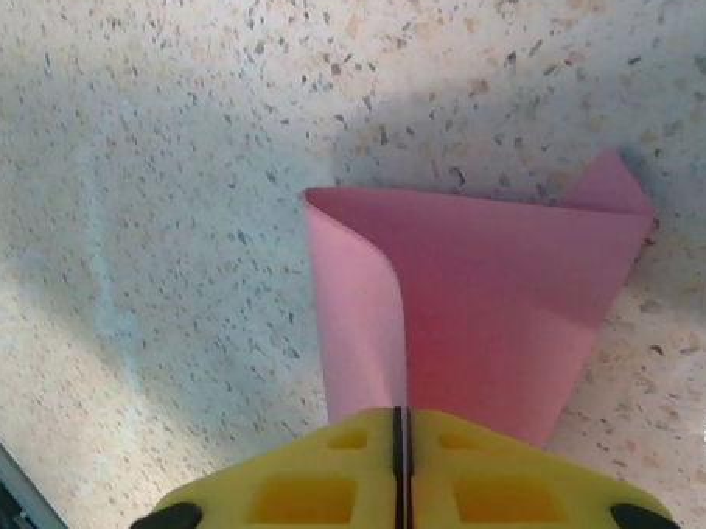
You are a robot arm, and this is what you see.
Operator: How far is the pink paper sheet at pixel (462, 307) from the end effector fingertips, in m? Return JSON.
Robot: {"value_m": 0.037}
